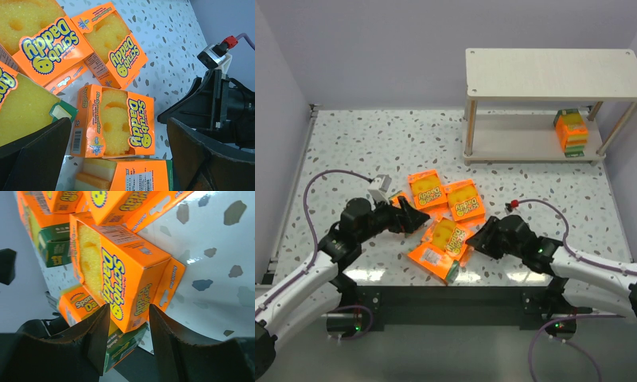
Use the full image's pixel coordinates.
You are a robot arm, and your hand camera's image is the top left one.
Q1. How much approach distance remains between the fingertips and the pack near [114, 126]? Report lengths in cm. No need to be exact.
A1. 5 cm along the approach axis.

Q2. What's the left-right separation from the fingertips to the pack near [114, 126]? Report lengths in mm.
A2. 12 mm left or so.

